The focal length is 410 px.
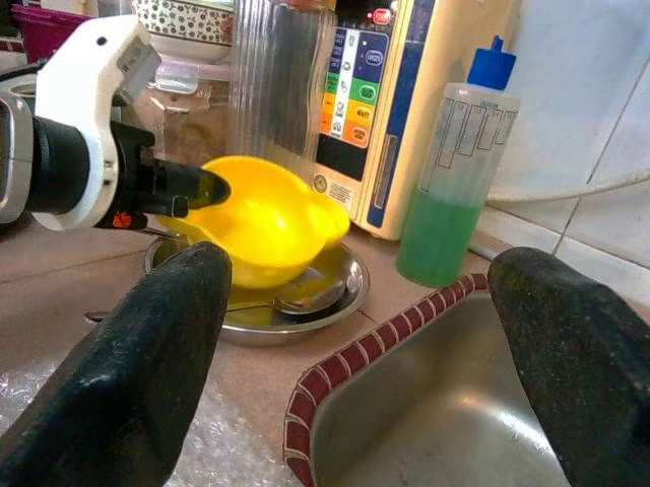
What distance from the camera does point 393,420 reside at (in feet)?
1.218

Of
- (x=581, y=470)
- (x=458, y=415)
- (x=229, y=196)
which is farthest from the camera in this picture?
(x=458, y=415)

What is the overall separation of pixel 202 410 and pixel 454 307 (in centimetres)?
26.0

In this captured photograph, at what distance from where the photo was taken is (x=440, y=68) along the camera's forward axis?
0.333m

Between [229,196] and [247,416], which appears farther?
[229,196]

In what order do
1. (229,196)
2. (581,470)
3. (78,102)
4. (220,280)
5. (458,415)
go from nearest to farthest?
(581,470) → (220,280) → (78,102) → (229,196) → (458,415)

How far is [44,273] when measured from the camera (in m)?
0.305

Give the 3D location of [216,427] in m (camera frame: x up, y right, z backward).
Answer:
(-0.090, -0.051, -0.190)

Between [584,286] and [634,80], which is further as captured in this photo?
[634,80]

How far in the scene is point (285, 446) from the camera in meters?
0.206

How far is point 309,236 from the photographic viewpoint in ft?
1.044

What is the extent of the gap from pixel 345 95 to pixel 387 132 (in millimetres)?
60

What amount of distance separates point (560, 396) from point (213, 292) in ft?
0.233

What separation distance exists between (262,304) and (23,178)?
0.160m

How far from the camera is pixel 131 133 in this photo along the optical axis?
0.726 ft

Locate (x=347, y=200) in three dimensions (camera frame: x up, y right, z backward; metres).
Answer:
(0.039, 0.024, -0.423)

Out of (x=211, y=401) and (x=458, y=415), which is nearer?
(x=211, y=401)

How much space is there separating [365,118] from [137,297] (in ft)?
1.133

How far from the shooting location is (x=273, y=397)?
0.766ft

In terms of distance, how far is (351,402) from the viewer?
0.281m

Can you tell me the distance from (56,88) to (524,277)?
233 millimetres

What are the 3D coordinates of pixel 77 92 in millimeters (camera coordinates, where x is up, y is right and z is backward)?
(73, -124, -202)

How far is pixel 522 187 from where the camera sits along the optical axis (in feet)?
1.561
